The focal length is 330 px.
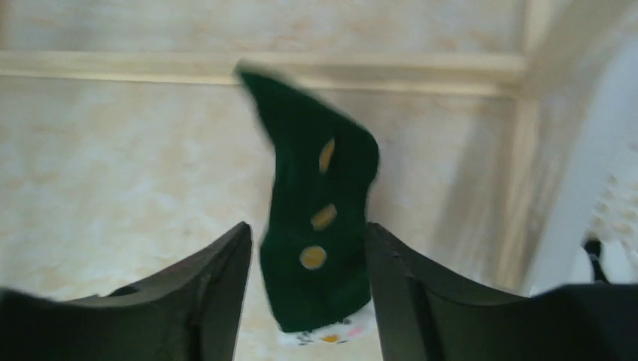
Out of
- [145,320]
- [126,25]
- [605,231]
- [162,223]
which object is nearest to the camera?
[145,320]

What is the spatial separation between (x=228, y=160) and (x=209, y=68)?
90 millimetres

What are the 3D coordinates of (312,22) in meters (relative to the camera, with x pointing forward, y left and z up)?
(0.287, 0.006, 0.142)

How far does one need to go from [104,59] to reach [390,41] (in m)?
0.268

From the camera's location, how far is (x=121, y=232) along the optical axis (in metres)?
0.323

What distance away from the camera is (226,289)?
0.104 meters

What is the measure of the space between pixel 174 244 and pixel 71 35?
0.283 meters

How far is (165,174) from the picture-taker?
1.032ft

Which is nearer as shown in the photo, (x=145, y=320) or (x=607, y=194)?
(x=145, y=320)

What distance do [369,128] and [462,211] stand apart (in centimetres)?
9.5

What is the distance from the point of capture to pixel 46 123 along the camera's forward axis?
36.8cm

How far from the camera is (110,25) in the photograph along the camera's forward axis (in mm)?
357

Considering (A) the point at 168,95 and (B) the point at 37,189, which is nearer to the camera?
(A) the point at 168,95

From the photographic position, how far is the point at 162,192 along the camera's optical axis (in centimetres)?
31.4

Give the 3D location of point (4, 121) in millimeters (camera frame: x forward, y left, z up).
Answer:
(389, 381, 74)

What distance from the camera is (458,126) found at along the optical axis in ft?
0.796

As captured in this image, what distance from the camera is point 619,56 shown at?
0.128 metres

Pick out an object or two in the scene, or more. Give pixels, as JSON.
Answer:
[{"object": "green sock", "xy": [316, 188]}]
